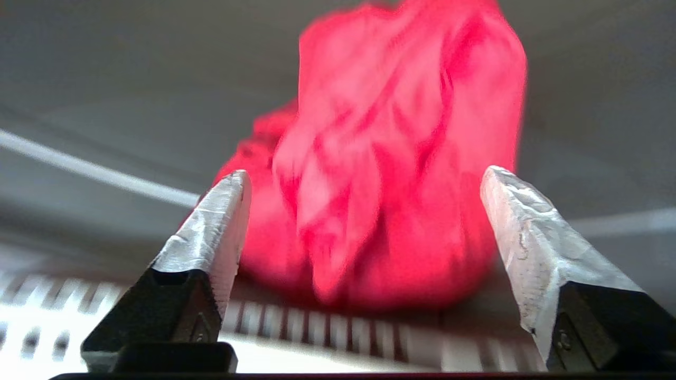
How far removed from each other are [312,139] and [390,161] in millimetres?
35

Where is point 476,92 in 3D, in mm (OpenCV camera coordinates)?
(60, -43, 152)

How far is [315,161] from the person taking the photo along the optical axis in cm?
14.6

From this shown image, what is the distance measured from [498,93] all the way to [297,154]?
0.302 ft

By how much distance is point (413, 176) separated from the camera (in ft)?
0.508

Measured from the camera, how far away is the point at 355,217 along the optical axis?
0.140 meters

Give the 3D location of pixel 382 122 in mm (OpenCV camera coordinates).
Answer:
(19, -31, 156)

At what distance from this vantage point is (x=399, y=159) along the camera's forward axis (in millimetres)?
153

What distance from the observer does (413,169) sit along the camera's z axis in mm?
155

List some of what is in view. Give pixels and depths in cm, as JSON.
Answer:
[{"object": "red garment", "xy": [391, 158], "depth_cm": 15.1}]

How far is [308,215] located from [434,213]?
0.056 m

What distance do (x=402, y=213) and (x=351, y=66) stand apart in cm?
7.9

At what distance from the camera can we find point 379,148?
149 millimetres

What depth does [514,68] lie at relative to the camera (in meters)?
0.149

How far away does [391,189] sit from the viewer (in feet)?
0.498
